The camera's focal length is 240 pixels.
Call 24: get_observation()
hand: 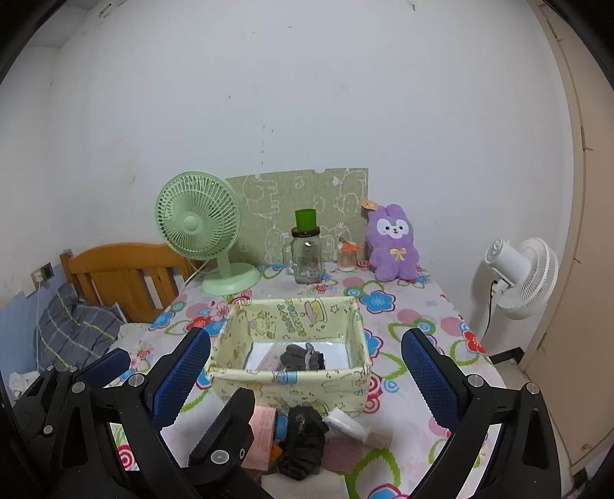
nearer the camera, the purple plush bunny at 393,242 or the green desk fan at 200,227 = green desk fan
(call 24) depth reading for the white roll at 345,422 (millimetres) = 235
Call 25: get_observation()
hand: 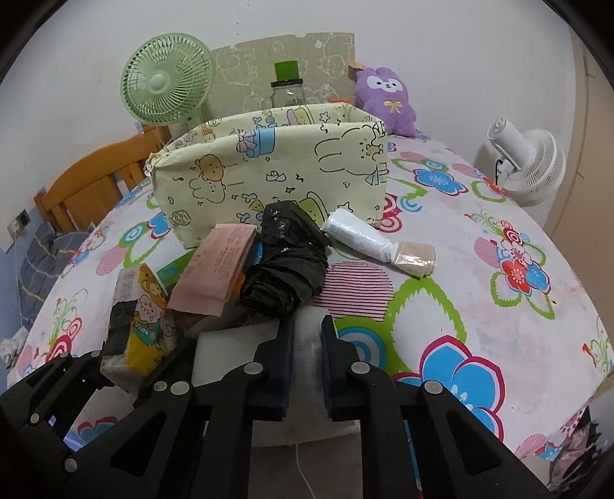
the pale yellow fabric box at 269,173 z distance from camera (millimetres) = 165
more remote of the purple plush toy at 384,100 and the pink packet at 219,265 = purple plush toy
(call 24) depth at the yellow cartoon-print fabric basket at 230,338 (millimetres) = 318
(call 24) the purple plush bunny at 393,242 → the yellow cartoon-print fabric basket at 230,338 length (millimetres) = 453
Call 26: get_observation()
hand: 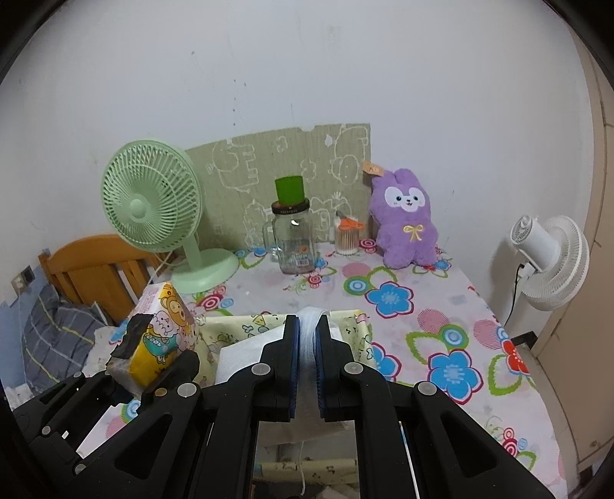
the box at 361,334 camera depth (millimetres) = 200
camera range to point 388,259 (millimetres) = 445
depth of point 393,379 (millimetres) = 247
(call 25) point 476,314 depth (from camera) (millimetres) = 131
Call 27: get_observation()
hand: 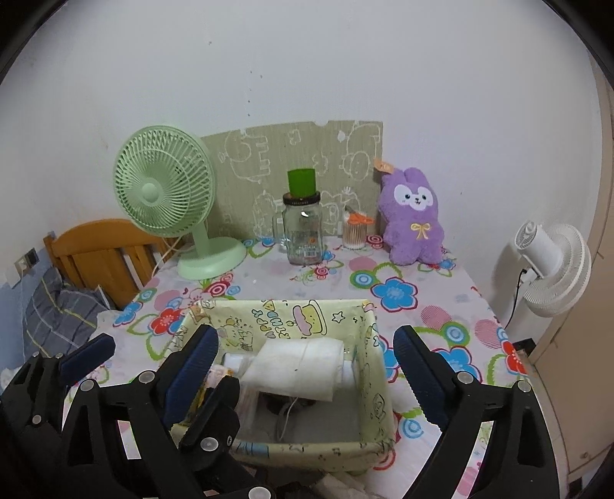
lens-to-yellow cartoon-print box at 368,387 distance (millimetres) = 174
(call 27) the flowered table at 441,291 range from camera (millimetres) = 370
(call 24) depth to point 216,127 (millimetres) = 582
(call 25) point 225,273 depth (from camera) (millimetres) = 145
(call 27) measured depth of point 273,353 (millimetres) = 219
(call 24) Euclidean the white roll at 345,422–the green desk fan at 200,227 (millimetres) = 453
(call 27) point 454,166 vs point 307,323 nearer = point 307,323
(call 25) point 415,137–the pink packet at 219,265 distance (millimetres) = 520
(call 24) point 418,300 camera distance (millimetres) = 492
